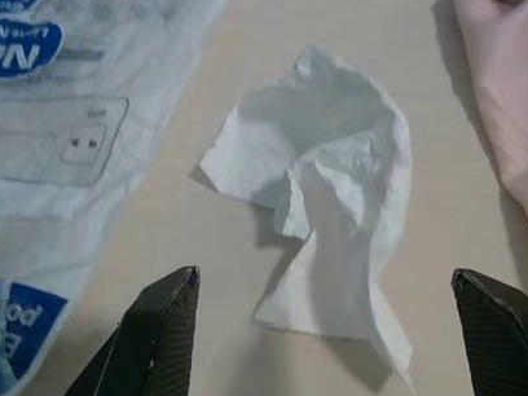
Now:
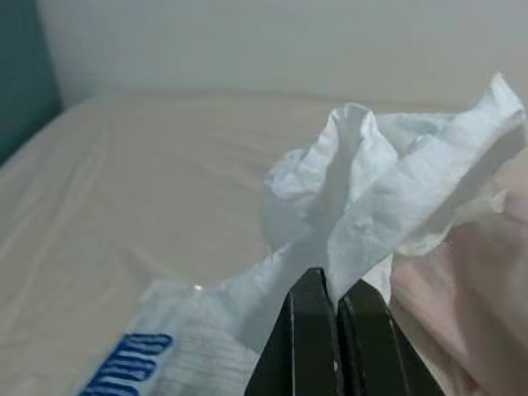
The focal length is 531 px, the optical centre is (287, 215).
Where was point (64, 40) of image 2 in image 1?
out of view
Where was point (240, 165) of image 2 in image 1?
out of view
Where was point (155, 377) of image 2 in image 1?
out of view
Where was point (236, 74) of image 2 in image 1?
out of view
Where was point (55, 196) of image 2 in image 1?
out of view
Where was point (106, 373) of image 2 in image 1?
out of view
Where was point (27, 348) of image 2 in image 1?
out of view
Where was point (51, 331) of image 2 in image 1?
out of view
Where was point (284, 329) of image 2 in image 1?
on the gripper
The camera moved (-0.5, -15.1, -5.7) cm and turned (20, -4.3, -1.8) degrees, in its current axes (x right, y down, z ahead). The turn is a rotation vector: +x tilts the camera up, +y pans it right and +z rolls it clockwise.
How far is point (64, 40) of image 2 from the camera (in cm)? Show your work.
Same point in image 1: out of view, so can't triangulate
Estimated depth ≈ 82.5 cm
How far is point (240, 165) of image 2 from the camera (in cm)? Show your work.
Same point in image 1: out of view, so can't triangulate
Estimated depth ≈ 70.7 cm
